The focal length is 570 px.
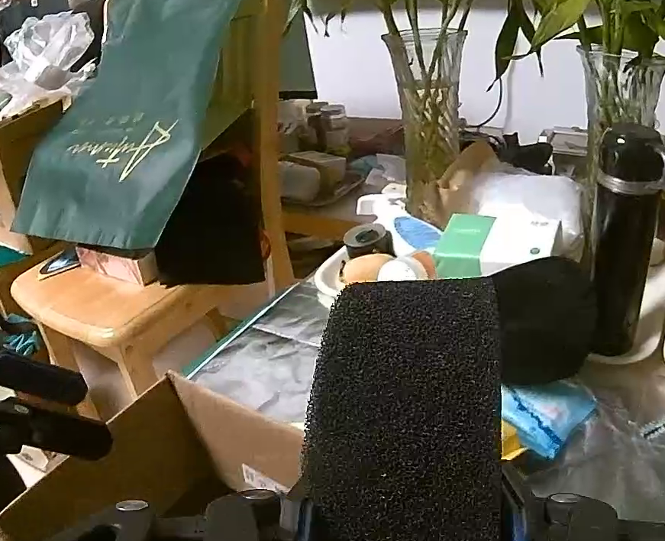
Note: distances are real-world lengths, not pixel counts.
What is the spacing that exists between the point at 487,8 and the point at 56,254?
1.040 m

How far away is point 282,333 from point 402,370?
0.579m

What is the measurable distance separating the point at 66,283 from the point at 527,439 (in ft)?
2.704

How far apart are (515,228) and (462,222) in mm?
66

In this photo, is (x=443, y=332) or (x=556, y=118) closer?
(x=443, y=332)

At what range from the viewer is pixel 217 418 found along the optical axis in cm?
35.2

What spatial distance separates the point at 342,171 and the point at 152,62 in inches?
19.25

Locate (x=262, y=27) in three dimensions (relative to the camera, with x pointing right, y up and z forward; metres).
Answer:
(-0.127, 0.408, 0.902)

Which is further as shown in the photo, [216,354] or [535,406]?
[216,354]

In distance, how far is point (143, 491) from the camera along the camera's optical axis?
0.354m

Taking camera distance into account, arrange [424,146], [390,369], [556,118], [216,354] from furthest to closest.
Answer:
[556,118] > [424,146] > [216,354] > [390,369]

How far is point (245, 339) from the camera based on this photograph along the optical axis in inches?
27.11

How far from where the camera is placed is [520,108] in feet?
3.993

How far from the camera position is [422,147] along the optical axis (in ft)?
2.534

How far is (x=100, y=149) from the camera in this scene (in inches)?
37.24

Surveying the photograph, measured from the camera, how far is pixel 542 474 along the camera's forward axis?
44.7 centimetres

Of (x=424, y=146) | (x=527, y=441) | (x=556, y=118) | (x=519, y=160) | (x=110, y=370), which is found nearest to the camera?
(x=527, y=441)

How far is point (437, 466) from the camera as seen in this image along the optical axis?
0.100m

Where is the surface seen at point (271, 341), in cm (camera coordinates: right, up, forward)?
(-7.3, -8.3, 67.6)

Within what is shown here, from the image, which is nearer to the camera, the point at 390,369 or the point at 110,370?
the point at 390,369

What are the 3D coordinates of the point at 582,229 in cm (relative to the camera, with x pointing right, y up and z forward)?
(29.9, 5.5, 64.8)

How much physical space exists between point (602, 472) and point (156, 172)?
0.740m

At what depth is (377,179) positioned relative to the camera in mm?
1076
